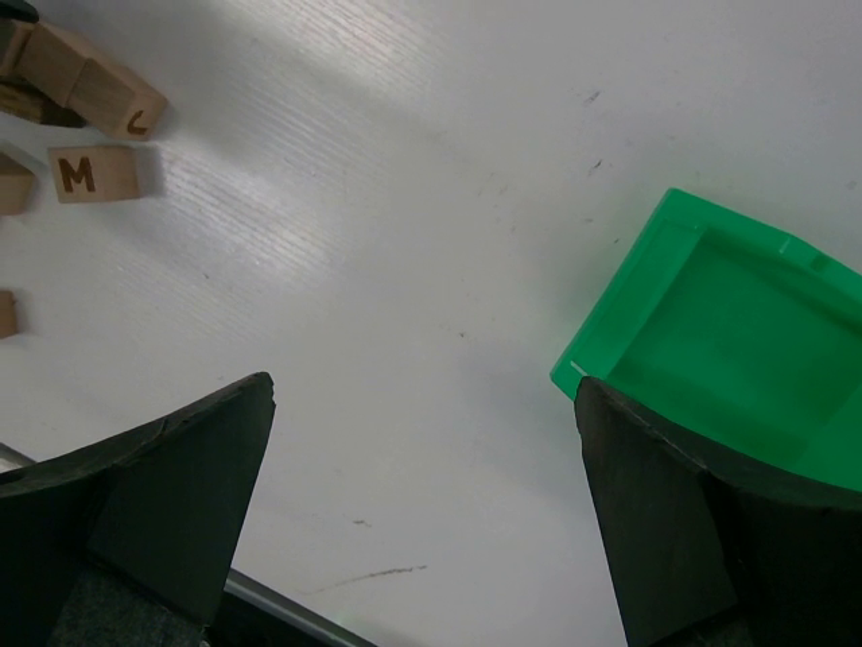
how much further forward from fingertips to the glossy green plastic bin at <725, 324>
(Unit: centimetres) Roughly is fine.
about 12 cm
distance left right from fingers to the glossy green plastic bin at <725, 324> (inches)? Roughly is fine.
7 in to the right
